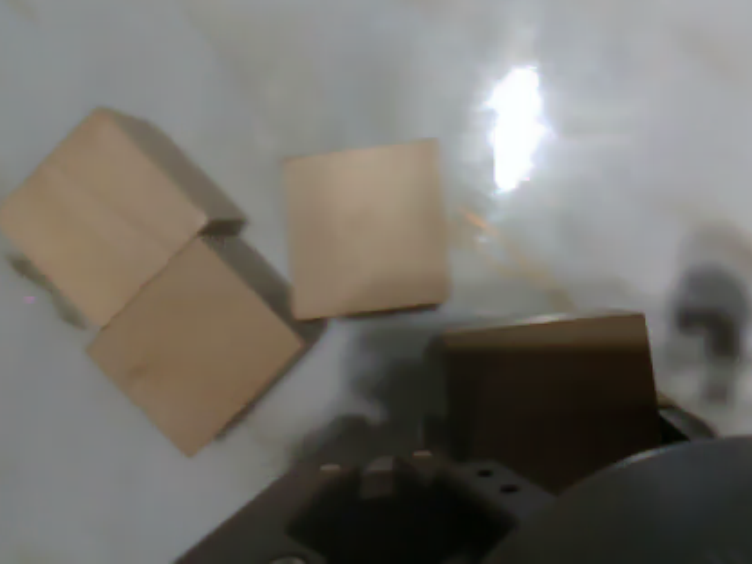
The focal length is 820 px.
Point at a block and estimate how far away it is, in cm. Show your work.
Location: (116, 199)
Edges: (53, 282), (182, 153)
Apparent span = √((182 - 53)² + (282 - 153)²) = 182 px
Physical span ≈ 6.0 cm
Depth = focal length · physical span / apparent span = 820 · 6.0 / 182 = 27.0 cm
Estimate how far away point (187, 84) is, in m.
0.30
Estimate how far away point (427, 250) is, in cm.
24.5
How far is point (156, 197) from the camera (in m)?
0.25
